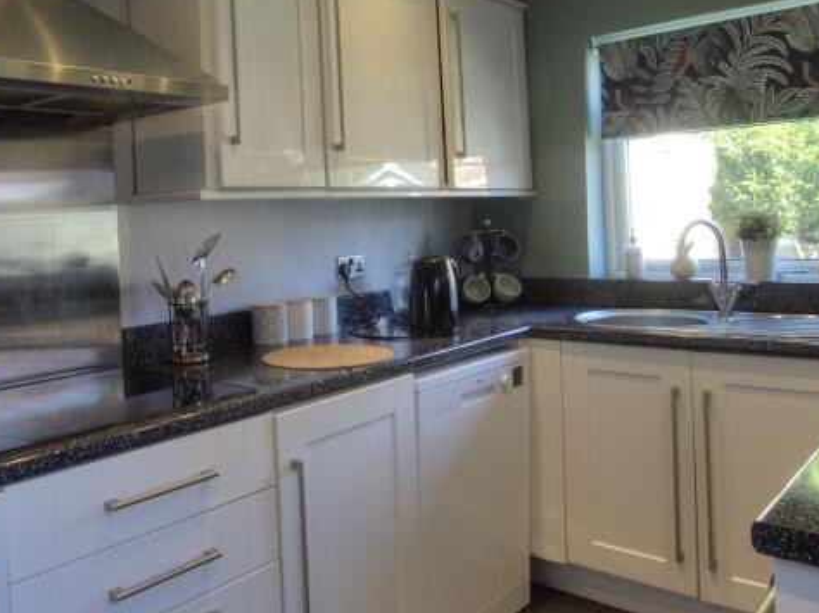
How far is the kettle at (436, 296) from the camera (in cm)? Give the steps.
Edge pixels: (432, 255), (432, 338)
Physical size ~ 27.3 cm
Size in pixels = 338 - 255 = 83 px
Focal length ~ 740 px
Depth = focal length * physical size / size in pixels = 740 * 27.3 / 83 = 243.4 cm
